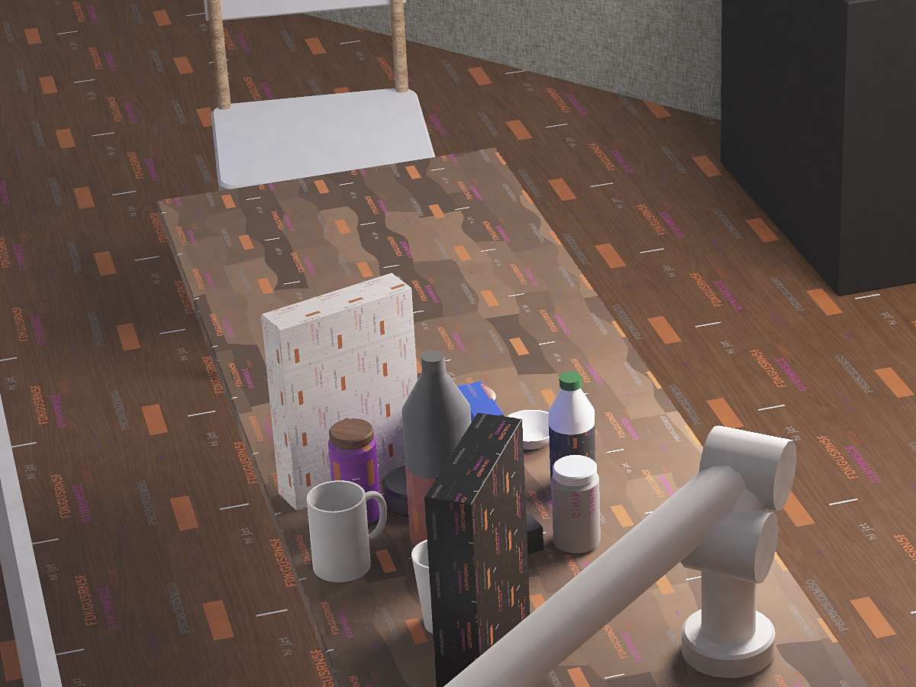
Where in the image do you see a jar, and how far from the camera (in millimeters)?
(356,458), 3240 millimeters

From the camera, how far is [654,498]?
10.924 feet

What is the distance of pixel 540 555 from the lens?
126.86 inches

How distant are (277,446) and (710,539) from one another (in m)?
0.70

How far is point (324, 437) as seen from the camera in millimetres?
3315

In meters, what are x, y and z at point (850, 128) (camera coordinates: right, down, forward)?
(0.819, -0.448, 5.081)

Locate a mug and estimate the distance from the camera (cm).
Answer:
[341,530], 315.0 cm

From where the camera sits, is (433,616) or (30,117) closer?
(433,616)

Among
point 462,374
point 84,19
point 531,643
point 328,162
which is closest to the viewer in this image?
point 531,643

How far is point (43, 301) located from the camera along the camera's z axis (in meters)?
5.43

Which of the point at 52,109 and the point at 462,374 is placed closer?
the point at 462,374

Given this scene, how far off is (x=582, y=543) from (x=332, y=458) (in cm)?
35.2

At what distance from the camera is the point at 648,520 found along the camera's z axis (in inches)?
113.83

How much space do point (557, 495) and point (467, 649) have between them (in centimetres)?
33.9

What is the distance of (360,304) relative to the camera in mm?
3255

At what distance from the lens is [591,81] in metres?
6.32

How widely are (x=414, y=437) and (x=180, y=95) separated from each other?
346.3cm

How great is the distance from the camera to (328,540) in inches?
124.38

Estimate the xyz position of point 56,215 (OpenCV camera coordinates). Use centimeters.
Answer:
(-95.6, -30.5, 580.7)
